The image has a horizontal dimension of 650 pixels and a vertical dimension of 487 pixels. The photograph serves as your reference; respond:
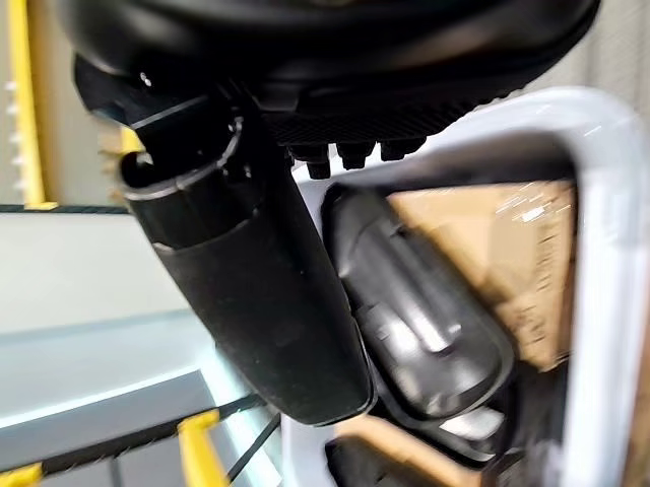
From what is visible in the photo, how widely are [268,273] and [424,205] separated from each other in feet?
0.97

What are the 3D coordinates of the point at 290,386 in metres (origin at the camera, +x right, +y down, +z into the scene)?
(-0.010, 0.040, 0.090)

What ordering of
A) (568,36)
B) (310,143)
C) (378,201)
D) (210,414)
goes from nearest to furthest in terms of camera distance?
(568,36) → (310,143) → (378,201) → (210,414)

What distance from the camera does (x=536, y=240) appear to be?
0.25 m

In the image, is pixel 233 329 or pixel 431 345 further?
pixel 431 345

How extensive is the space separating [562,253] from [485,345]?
0.315 ft

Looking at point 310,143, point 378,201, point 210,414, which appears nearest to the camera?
point 310,143

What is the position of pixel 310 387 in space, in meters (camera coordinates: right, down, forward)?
(-0.004, 0.041, 0.091)

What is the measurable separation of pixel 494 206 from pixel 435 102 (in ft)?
0.81

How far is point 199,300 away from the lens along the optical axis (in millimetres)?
71

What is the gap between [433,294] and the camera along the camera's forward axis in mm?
295

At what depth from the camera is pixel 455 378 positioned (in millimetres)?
273

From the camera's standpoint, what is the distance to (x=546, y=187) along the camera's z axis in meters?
0.24

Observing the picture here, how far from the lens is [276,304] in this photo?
75 millimetres

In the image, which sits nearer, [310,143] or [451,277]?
[310,143]

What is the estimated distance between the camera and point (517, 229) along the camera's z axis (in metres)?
0.26

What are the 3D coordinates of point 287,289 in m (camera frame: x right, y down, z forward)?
(-0.009, 0.009, 0.074)

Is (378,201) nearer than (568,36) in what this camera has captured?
No

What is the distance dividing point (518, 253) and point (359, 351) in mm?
223

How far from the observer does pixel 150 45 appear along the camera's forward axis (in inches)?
1.84

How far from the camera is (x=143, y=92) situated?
5.4cm

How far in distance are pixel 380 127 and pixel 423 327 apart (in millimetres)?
264

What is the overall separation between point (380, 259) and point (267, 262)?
283mm
